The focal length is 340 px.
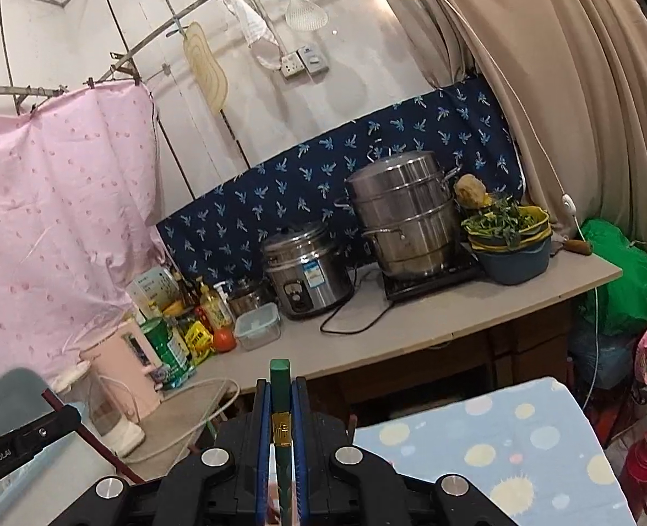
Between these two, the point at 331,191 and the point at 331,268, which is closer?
the point at 331,268

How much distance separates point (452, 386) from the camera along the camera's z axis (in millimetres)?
1088

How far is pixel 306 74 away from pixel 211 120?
438mm

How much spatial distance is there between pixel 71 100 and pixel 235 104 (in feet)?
2.206

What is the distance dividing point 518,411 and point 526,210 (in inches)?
23.33

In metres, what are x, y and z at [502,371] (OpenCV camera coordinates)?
(0.528, 0.292, 0.857)

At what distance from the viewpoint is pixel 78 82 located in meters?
1.076

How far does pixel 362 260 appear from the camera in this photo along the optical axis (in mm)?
1343

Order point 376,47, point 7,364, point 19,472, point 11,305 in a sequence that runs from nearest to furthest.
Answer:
1. point 19,472
2. point 7,364
3. point 11,305
4. point 376,47

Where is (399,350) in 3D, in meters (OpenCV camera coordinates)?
(0.171, 0.188, 0.724)

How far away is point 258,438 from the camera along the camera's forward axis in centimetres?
8.1

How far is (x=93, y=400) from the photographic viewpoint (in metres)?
0.652

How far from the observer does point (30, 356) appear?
609mm

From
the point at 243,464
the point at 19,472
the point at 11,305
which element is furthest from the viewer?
the point at 11,305

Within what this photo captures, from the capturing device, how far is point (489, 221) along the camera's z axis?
79.0 cm

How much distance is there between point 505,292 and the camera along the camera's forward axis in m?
0.763

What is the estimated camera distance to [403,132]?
1.142 metres

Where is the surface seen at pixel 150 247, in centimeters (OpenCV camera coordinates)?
(-71.2, -7.9, 128.7)

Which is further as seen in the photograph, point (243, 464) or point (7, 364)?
point (7, 364)

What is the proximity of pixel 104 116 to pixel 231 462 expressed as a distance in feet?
4.775

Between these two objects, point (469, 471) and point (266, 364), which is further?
point (266, 364)

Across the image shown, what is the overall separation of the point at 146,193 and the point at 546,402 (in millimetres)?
1469

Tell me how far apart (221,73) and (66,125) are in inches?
23.99
